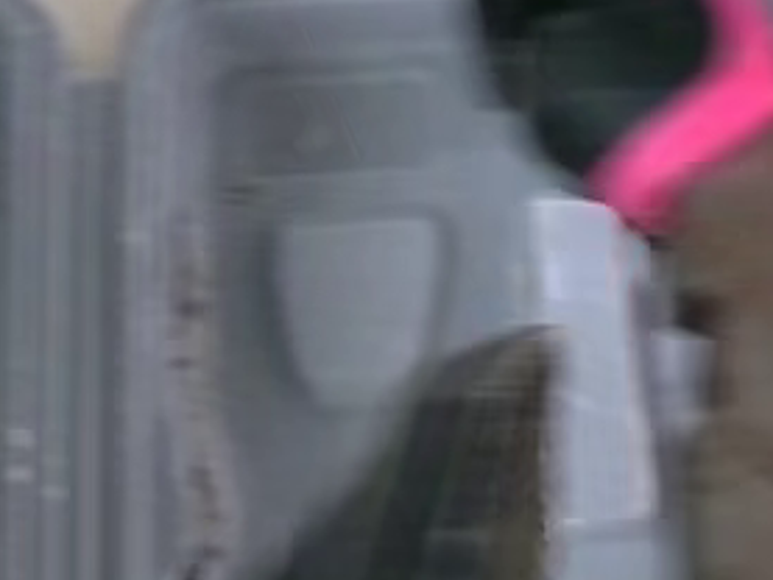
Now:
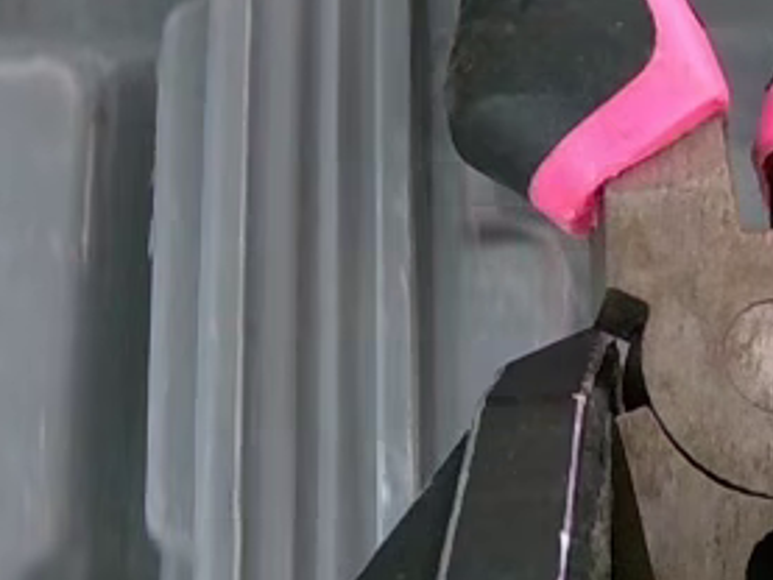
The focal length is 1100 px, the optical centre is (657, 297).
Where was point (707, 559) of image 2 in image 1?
moved
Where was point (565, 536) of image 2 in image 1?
on the gripper
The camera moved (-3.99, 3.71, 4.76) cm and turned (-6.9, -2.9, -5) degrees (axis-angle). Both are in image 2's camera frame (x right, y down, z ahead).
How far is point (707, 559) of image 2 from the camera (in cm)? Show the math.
In image 1: it moved, so can't triangulate
Depth: about 7.9 cm
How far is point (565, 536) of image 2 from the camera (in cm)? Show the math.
In image 1: it moves with the camera, so can't triangulate
Depth: about 6.6 cm
